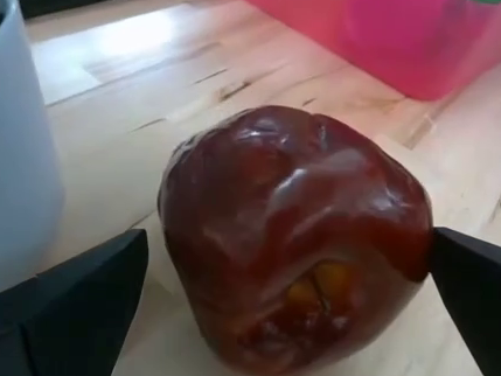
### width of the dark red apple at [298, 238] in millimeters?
68

